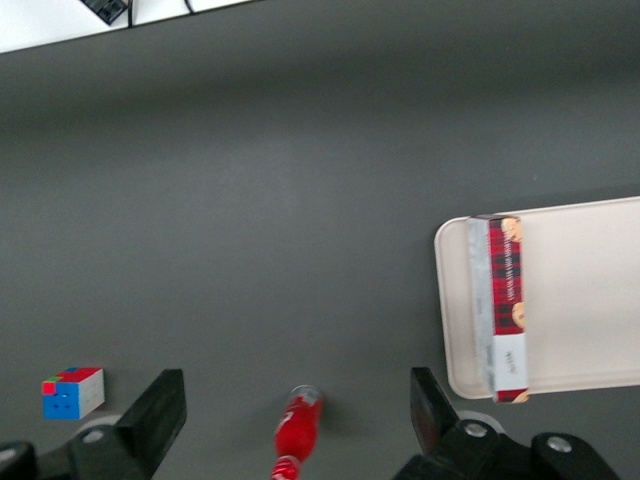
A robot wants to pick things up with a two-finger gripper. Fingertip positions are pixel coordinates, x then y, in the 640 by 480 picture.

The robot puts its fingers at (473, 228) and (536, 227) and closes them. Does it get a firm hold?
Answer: No

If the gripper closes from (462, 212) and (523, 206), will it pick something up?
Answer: No

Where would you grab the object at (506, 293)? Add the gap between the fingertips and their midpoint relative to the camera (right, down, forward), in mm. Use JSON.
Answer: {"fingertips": [[469, 307], [530, 309]], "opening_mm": 78, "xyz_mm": [231, 83, 504]}

